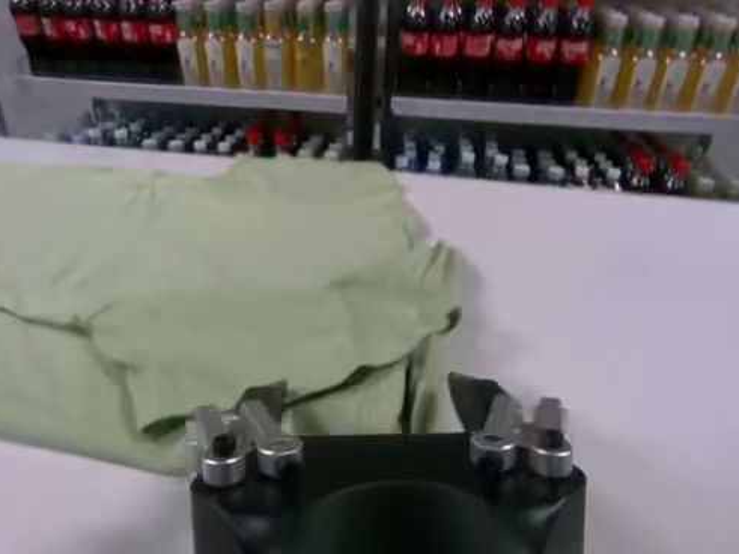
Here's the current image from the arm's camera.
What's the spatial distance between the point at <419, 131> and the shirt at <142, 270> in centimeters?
118.2 centimetres.

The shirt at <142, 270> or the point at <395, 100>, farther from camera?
The point at <395, 100>.

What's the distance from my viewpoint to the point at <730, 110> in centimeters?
111.5 centimetres.

